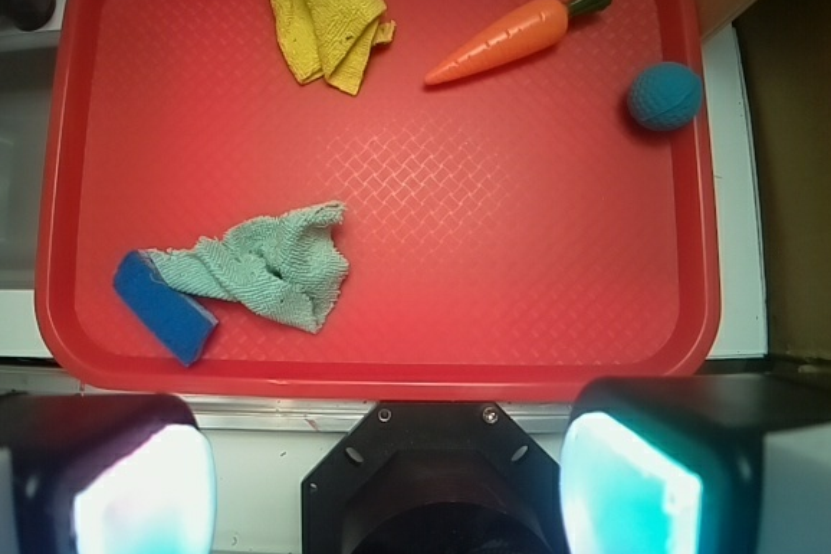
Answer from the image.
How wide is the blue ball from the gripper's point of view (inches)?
1.6 inches
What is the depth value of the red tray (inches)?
11.2 inches
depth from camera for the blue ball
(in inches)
10.5 inches
